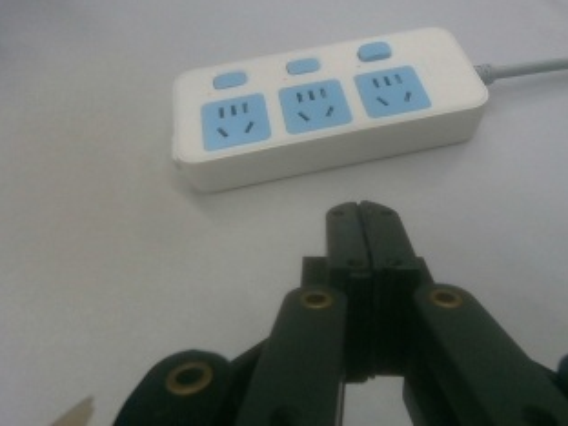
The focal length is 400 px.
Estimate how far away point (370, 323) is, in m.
0.082
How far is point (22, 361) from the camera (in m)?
0.175
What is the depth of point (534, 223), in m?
0.200
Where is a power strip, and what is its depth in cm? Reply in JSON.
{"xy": [326, 106], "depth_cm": 20.7}
